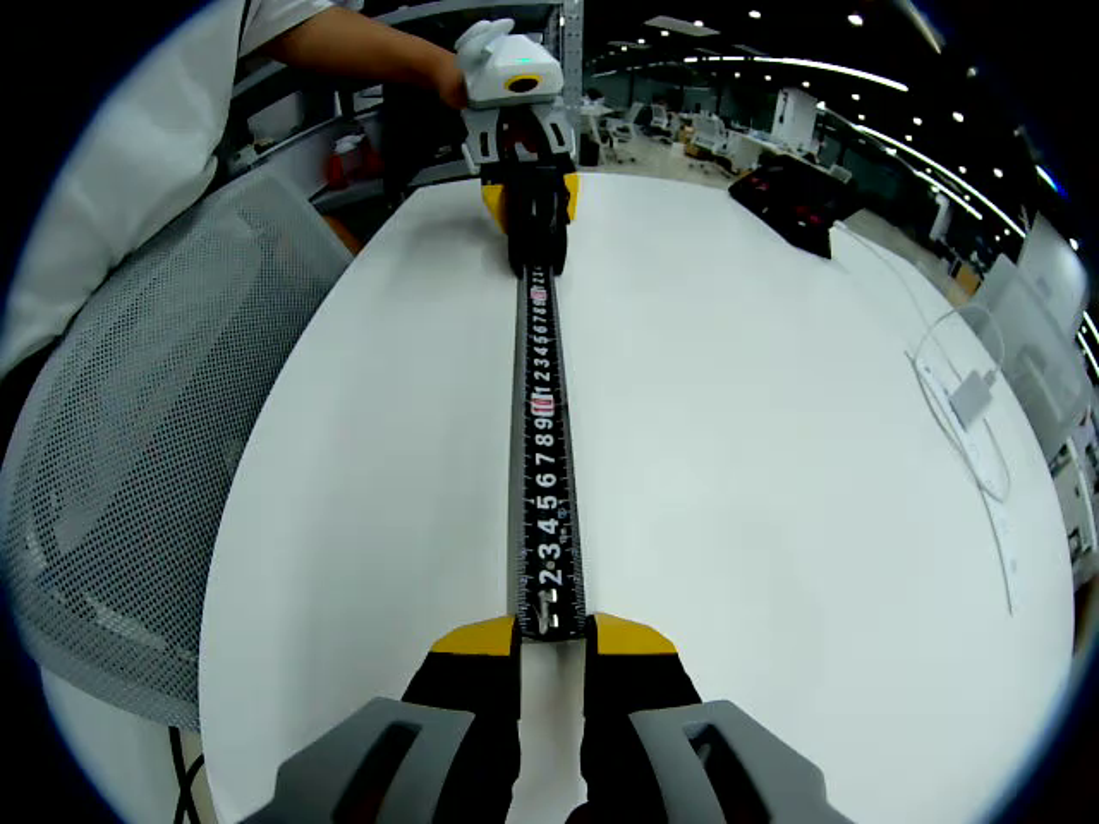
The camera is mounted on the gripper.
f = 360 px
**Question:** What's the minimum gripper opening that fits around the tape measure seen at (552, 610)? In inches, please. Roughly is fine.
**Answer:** 1 inch

